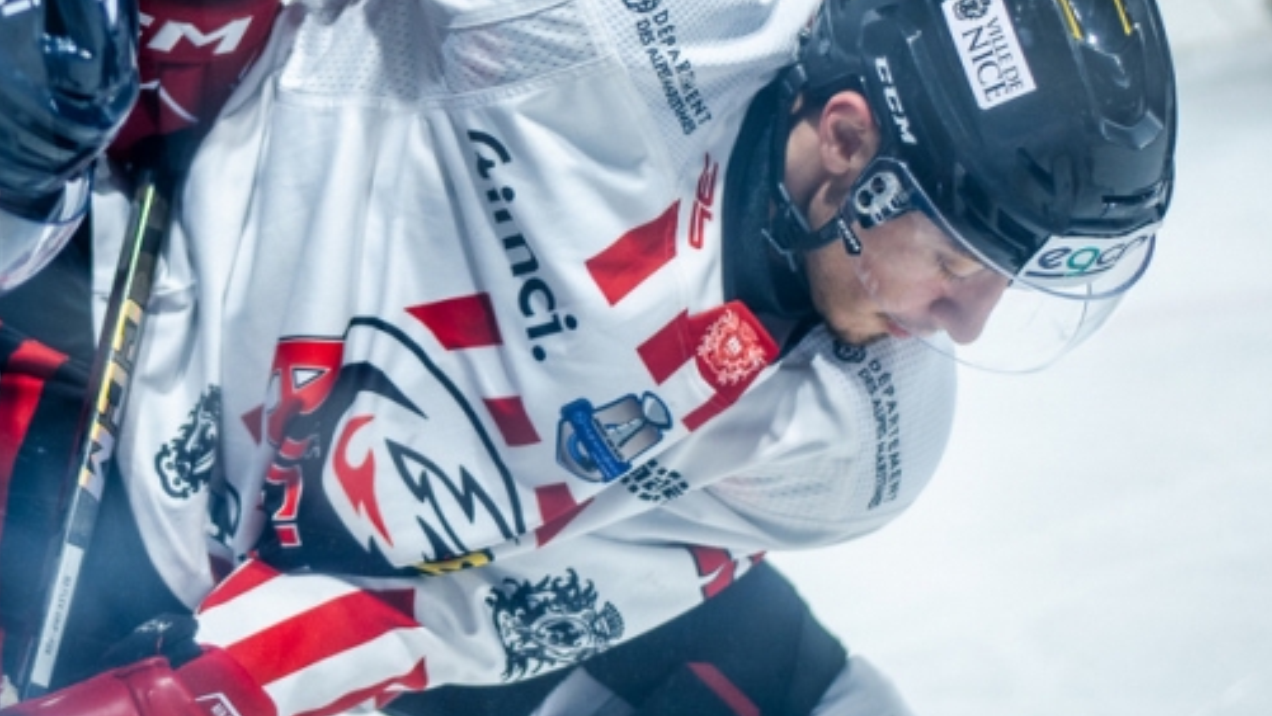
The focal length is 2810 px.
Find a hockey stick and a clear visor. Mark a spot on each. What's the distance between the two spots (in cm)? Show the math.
Hockey stick: pixel (100, 422), depth ≈ 185.7 cm
Clear visor: pixel (981, 288), depth ≈ 175.0 cm
Gap in the image plane ≈ 56.5 cm
Depth gap = 185.7 − 175.0 = 10.7 cm
Straight-line distance = √(gap in the image plane² + depth gap²) = √(56.5² + 10.7²) = 57.5 cm
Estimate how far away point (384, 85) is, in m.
1.850
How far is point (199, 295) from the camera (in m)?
1.892
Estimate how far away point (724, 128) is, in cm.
180.5
